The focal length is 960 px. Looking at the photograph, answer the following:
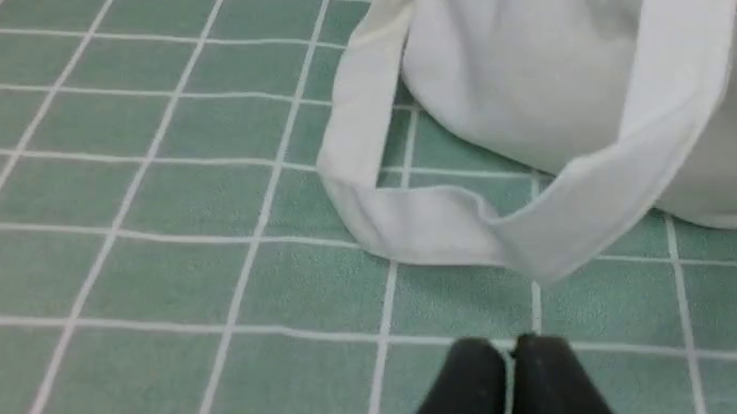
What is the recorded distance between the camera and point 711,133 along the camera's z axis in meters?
0.280

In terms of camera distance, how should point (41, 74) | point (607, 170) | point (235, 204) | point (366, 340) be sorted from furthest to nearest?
point (41, 74), point (235, 204), point (366, 340), point (607, 170)

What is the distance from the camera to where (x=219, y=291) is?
315 mm

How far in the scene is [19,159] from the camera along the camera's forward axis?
1.195 feet

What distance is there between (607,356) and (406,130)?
12.4 centimetres

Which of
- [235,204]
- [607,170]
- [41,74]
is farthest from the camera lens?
[41,74]

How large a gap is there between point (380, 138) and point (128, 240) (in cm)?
9.3

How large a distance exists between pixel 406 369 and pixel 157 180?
0.399 ft

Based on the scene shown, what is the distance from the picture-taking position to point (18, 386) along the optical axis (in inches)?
11.55

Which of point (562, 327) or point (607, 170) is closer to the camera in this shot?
point (607, 170)

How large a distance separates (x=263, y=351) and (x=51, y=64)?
17.6 cm

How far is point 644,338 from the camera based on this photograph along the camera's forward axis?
11.60 inches

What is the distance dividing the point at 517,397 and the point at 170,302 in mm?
224

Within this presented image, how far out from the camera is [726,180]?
0.966 feet

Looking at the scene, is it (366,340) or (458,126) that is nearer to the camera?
(366,340)

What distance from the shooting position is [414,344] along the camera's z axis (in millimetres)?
297

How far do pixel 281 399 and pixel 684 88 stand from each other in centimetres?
14.3

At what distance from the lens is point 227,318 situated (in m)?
0.307

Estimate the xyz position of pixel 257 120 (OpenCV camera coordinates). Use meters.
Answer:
(-0.042, -0.033, 0.376)

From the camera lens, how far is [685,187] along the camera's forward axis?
11.93 inches

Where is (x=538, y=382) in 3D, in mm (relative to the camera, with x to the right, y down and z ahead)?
(18, 19, 101)

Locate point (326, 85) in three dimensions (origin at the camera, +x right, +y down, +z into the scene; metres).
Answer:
(-0.017, -0.049, 0.391)

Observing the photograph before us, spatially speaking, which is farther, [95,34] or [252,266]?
[95,34]
